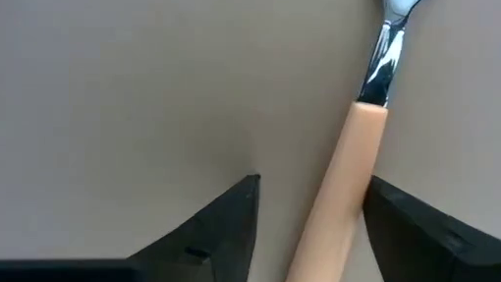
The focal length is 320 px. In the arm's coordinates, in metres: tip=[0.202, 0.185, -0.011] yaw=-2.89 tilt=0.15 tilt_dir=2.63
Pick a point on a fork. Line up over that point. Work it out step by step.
Fork: pixel (347, 185)
Going straight down, the gripper lands at: (318, 193)
Offset right in the image ≈ 0.009 m
Offset up in the image ≈ 0.005 m
Image right, in the arm's axes = (cos(yaw), sin(yaw)) = (cos(-2.89), sin(-2.89)) = (-0.969, -0.249)
Image up, in the arm's axes = (-sin(yaw), cos(yaw)) = (0.249, -0.969)
Move = offset right * image right + offset up * image up = 0.009 * (-0.969, -0.249) + 0.005 * (0.249, -0.969) = (-0.007, -0.007) m
Target = tip + move = (0.202, 0.185) + (-0.007, -0.007) = (0.195, 0.178) m
Length of the move = sqrt((-0.007)^2 + (-0.007)^2) = 0.010 m
Lined up before the move (within 0.02 m)? 0.010 < 0.02, so yes
